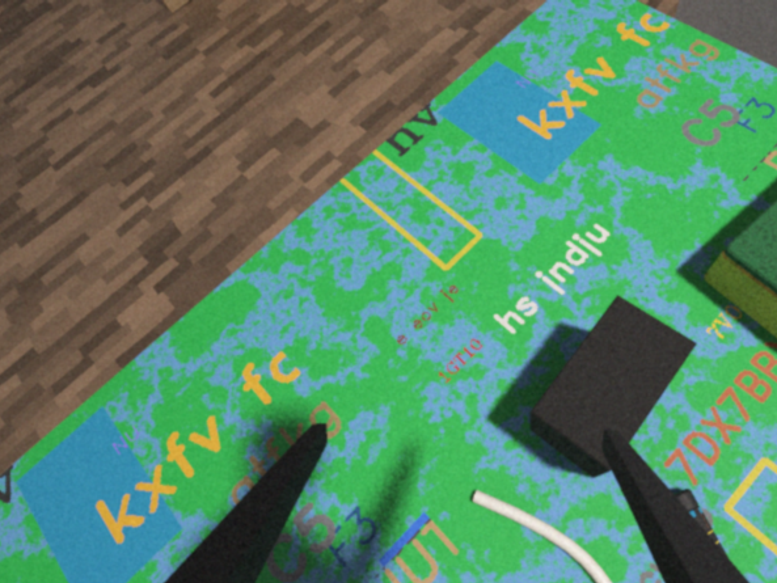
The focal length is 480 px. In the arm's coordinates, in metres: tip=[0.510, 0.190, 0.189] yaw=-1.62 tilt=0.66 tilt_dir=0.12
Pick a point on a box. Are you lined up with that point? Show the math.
Box: pixel (609, 384)
Where the gripper would land, going straight down: (504, 478)
Error right in the picture ≈ 0.052 m
Error up in the picture ≈ 0.040 m
Picture right, in the arm's axes = (cos(yaw), sin(yaw)) = (cos(-1.62), sin(-1.62)) = (-0.049, -0.999)
Picture up, in the arm's axes = (-sin(yaw), cos(yaw)) = (0.999, -0.049)
Move = error right × picture right + error up × picture up = 0.052 × (-0.049, -0.999) + 0.040 × (0.999, -0.049) = (0.037, -0.054) m
Goal = tip + move = (0.510, 0.190) + (0.037, -0.054) = (0.547, 0.136) m
Length of the move = √(0.037² + (-0.054)²) = 0.065 m
Lined up (within 0.02 m)? 0.065 ≥ 0.02, so no
